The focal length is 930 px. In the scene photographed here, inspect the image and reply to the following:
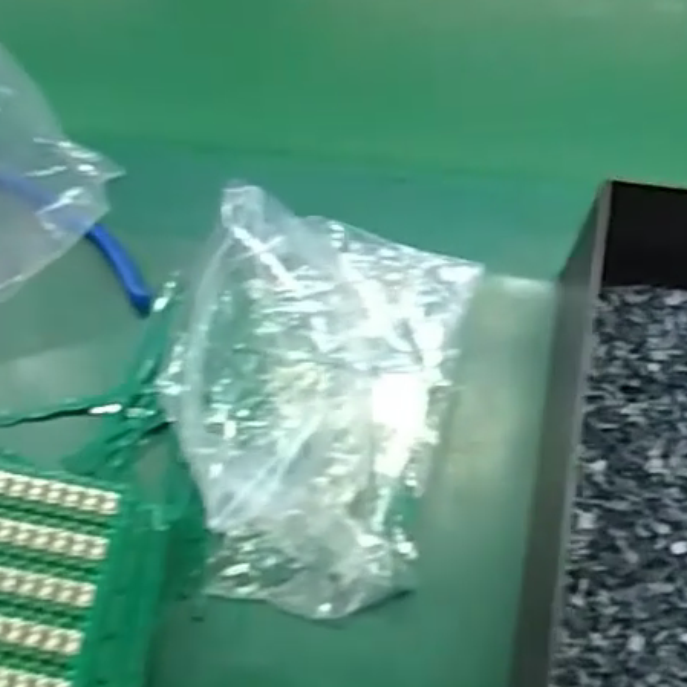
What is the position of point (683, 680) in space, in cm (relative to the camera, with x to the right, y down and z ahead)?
(13.4, 13.3, 35.4)

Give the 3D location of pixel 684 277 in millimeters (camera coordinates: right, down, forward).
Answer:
(152, -28, 415)

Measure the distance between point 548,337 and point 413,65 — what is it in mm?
389

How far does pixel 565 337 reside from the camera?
1.464 ft

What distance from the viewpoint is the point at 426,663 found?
40.5 centimetres

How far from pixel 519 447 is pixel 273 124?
18.53 inches

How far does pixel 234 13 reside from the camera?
30.73 inches

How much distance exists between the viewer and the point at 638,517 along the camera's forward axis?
372mm

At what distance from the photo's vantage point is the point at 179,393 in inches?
16.67

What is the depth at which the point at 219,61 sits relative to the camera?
801mm

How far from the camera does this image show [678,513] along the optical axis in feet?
1.222

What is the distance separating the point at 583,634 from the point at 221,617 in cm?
15.6

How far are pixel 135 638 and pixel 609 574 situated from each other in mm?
195

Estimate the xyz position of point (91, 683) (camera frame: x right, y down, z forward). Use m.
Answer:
(-0.098, 0.132, 0.349)

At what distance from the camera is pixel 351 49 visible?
77.4 cm

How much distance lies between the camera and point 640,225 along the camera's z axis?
0.391 m

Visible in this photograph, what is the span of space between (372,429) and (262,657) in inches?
4.40

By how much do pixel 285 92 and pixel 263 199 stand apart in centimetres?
39.1
